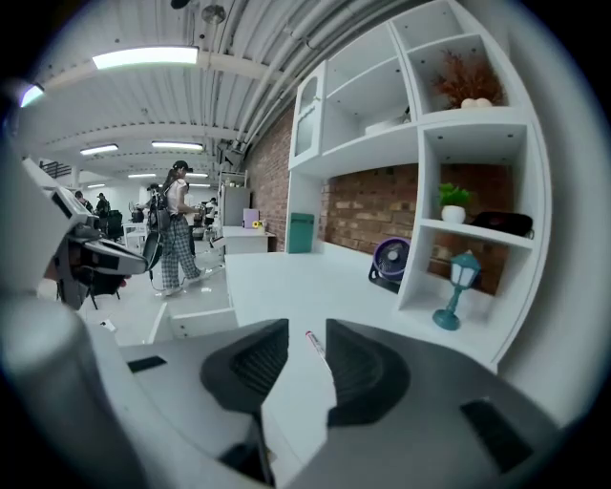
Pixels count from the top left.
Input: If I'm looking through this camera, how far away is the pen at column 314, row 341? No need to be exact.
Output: 24 centimetres
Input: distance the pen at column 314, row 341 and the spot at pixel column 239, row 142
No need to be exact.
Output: 352 centimetres
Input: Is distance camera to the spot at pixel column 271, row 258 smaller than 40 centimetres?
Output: no
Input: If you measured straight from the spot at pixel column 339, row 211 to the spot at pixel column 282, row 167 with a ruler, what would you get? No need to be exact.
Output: 111 centimetres
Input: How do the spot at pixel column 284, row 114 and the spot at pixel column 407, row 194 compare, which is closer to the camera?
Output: the spot at pixel column 407, row 194
